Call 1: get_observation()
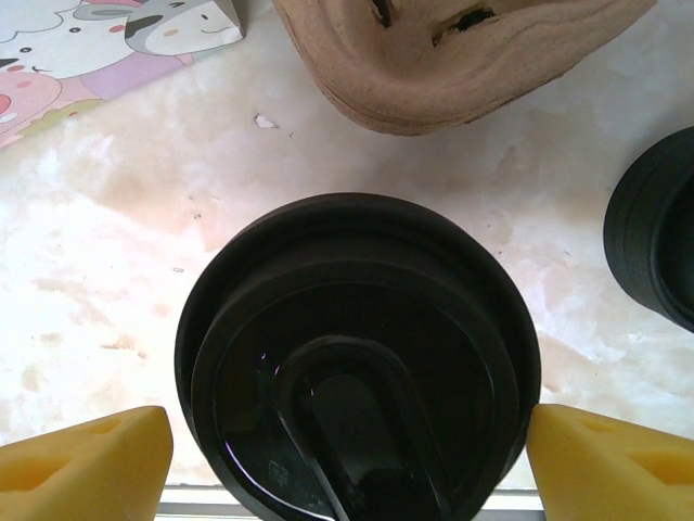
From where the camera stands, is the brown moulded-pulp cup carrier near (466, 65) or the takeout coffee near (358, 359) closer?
The takeout coffee

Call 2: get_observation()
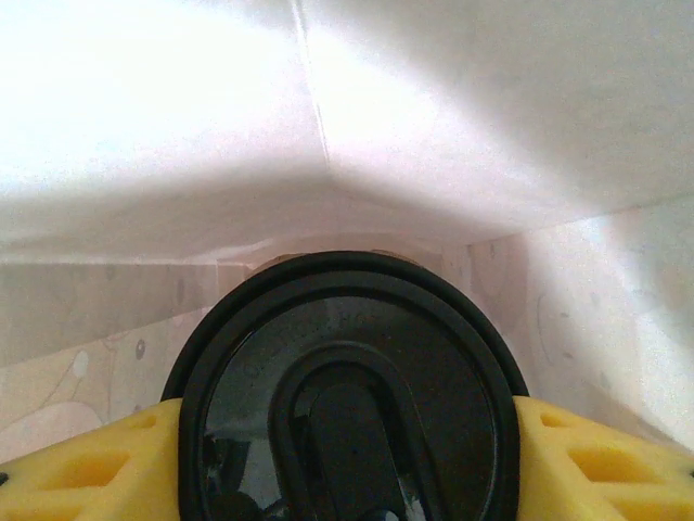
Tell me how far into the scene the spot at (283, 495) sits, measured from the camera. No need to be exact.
Approximately 3 inches

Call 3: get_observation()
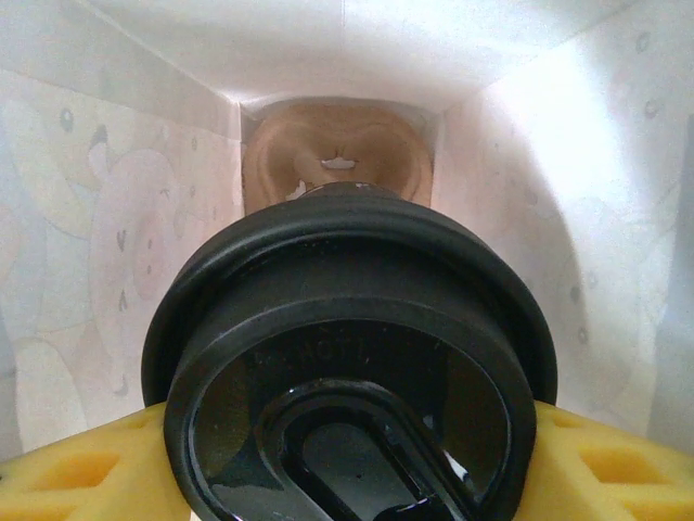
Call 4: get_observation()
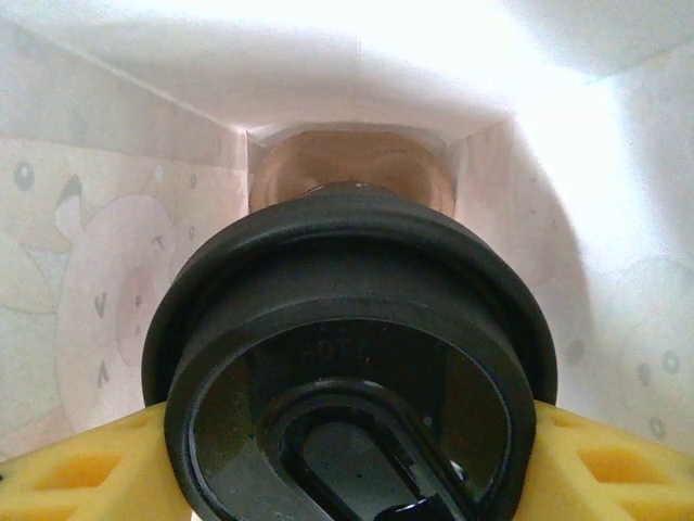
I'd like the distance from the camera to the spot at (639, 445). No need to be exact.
Approximately 3 inches

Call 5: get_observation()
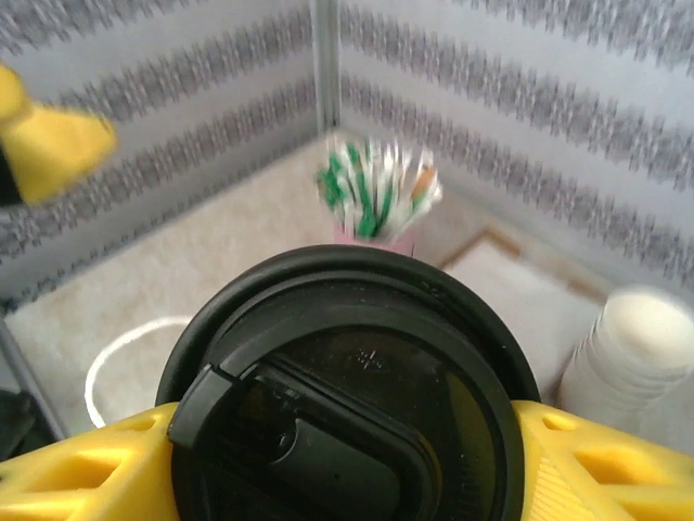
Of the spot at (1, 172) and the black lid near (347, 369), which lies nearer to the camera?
The black lid near (347, 369)

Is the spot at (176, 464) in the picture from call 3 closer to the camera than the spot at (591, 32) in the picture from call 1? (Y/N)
Y

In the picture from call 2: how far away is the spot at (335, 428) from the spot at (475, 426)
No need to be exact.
Approximately 1 inch

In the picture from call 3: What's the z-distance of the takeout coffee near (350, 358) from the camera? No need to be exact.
Approximately 3 inches

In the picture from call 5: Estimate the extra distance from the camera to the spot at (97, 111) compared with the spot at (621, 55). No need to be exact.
Approximately 4 inches

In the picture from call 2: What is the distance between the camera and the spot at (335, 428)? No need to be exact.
Approximately 3 inches

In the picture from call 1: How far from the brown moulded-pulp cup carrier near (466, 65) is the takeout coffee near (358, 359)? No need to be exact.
Approximately 3 inches

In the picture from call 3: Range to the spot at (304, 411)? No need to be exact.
Approximately 3 inches

